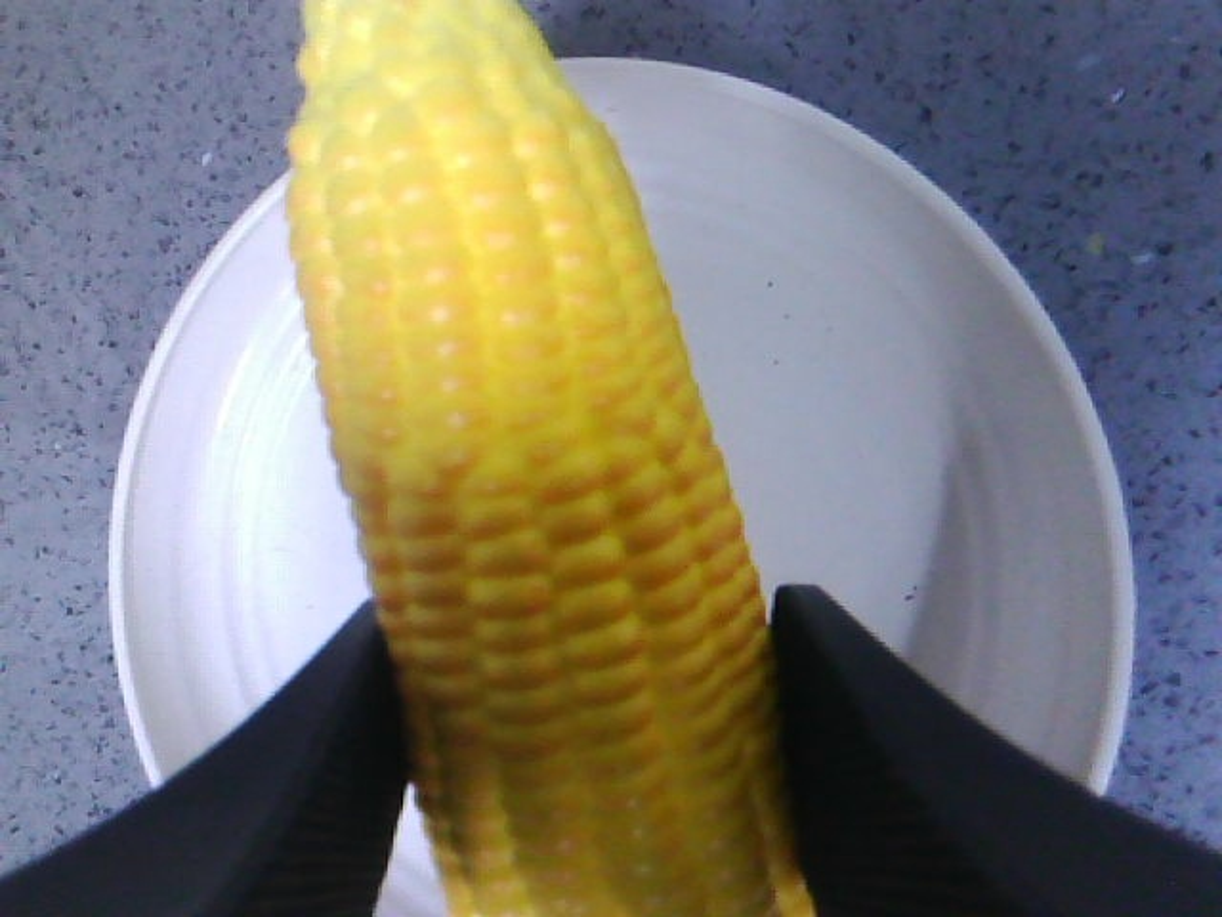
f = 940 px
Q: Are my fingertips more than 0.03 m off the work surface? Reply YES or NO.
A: YES
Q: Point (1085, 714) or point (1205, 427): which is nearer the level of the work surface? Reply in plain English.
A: Point (1205, 427) is lower.
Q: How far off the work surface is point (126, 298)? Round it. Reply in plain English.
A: It's 0.00 m up.
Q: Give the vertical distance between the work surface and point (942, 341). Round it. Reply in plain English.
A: Its height is 0.02 m.
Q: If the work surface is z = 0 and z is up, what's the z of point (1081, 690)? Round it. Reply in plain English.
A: Its height is 0.02 m.
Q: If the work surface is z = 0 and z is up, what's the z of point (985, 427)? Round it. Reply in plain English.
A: Its height is 0.02 m.
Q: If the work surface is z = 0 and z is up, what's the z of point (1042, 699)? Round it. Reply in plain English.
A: It's 0.02 m up.
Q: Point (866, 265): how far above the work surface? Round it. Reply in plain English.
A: It's 0.02 m up.
